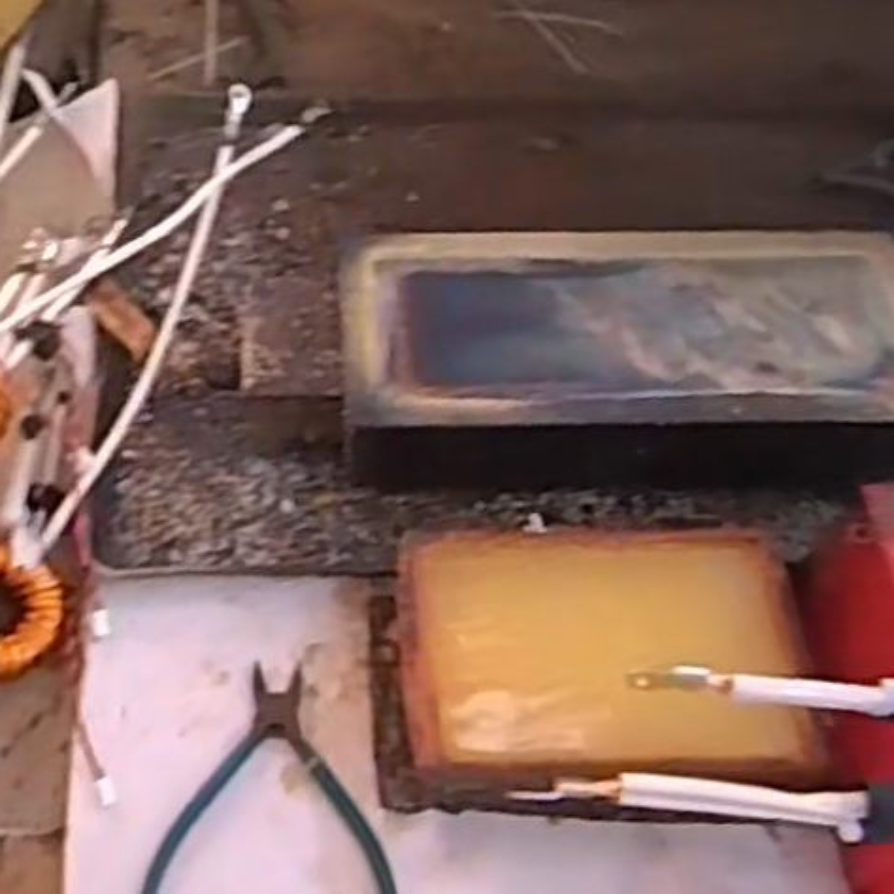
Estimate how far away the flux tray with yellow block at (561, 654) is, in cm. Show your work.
Edges: (370, 682), (812, 654)
Actual size ≈ 22.6 cm
Size in the image = √((812 - 370)² + (682 - 654)²) = 443 px
Focal length ≈ 1160 px
Depth = focal length × actual size / size in the image = 1160 × 22.6 / 443 = 59.2 cm
